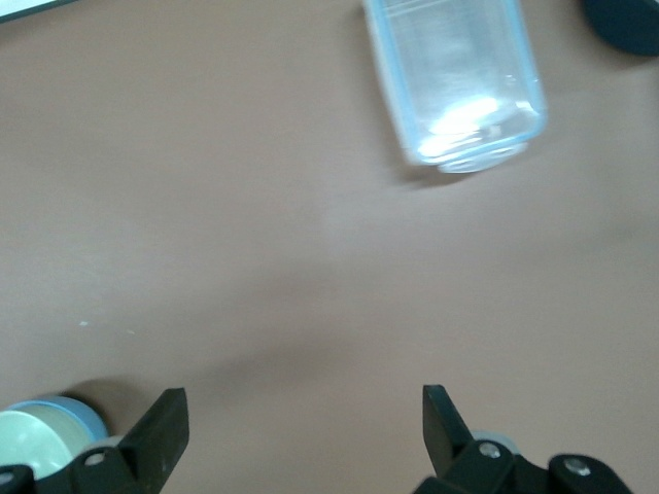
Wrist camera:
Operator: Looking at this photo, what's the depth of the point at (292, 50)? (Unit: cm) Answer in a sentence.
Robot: In camera coordinates, the point at (292, 50) has a depth of 45.6 centimeters.
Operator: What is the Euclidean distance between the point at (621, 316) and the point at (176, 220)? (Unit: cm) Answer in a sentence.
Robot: The real-world distance between the point at (621, 316) and the point at (176, 220) is approximately 53.2 centimeters.
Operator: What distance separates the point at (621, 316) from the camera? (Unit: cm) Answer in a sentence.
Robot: From where the picture was taken, the point at (621, 316) is about 45.9 centimeters away.
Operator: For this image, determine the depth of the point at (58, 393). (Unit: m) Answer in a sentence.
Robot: Seen from the camera, the point at (58, 393) lies at a depth of 0.483 meters.
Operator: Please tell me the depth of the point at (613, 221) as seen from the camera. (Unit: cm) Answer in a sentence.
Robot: Measured from the camera, the point at (613, 221) is 45.5 centimeters away.
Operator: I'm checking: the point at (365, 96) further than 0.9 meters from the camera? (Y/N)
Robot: N.
